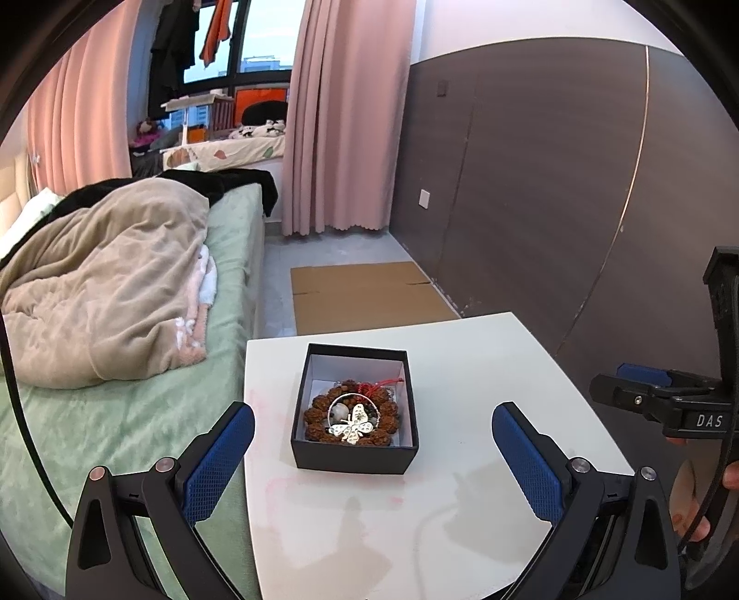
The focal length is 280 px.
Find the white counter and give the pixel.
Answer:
(484, 369)

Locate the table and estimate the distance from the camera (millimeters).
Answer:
[461,508], 218 millimeters

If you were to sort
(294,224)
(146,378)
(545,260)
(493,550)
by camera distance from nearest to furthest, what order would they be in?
(493,550) → (146,378) → (545,260) → (294,224)

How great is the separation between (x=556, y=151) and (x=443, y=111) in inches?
28.04

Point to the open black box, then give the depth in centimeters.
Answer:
(355, 455), 21.5 centimeters

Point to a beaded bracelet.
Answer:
[318, 416]

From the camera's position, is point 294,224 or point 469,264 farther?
point 294,224

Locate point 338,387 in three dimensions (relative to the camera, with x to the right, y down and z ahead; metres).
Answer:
(-0.035, 0.069, 0.290)

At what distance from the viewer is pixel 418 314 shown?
47.14 inches

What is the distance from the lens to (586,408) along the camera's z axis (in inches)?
12.10

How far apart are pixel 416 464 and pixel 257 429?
0.166 metres

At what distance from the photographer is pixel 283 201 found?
4.801ft

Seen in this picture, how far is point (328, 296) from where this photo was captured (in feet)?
4.065

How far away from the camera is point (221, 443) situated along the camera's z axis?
7.7cm

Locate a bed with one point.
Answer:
(138, 406)

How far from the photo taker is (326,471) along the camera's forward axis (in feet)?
0.787

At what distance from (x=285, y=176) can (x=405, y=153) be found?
716 mm

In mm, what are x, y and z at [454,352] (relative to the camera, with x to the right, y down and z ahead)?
(116, 45, 387)

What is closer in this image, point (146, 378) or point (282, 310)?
point (146, 378)

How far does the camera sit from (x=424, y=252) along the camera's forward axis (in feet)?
4.806

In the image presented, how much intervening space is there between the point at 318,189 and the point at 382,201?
405 millimetres

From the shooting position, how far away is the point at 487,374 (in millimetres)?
359
